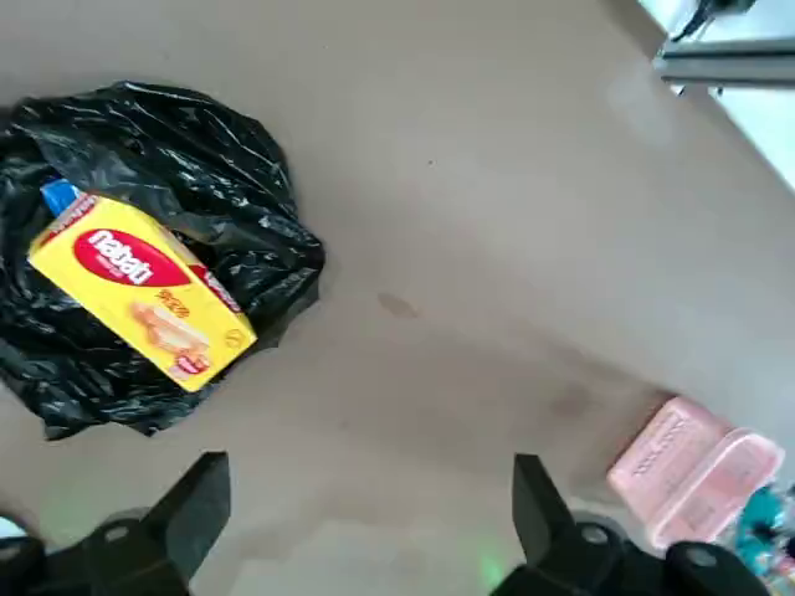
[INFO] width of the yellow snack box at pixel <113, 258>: 4.1 inches.
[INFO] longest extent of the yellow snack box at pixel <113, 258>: 8.2 inches.
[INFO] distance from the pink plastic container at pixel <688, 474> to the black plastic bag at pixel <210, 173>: 37.3 inches.
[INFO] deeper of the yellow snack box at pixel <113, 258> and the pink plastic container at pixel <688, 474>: The pink plastic container.
